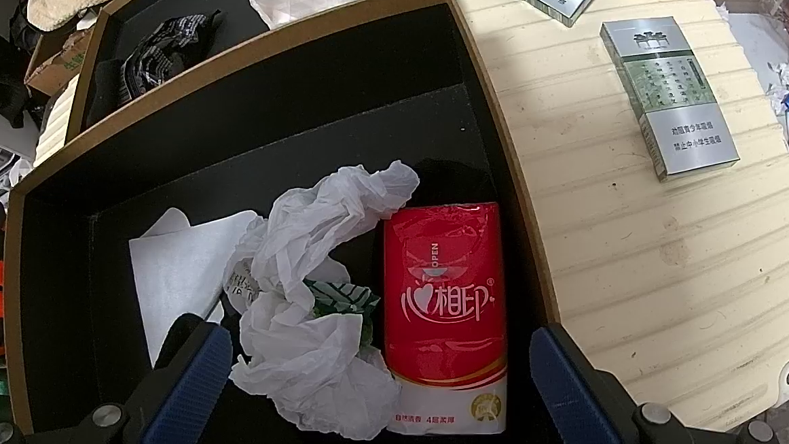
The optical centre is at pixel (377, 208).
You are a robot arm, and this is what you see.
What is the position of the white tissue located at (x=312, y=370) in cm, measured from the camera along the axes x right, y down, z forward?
(-2.1, 4.7, 11.9)
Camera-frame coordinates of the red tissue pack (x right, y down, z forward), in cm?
(2.5, 3.6, 15.4)
